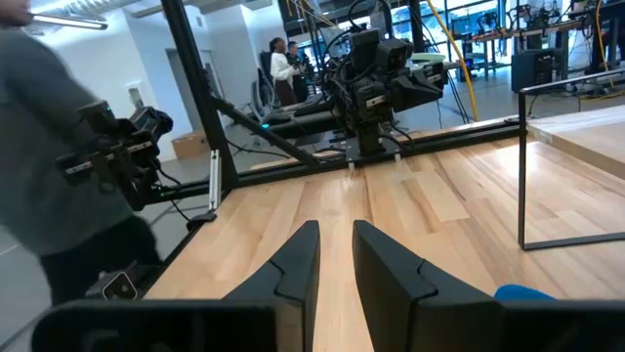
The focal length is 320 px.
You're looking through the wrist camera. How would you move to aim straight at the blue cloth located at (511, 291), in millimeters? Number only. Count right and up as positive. (+175, -145)
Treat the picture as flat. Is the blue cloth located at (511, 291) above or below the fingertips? below
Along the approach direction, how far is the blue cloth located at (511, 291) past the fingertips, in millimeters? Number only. 141
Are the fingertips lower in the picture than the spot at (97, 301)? no
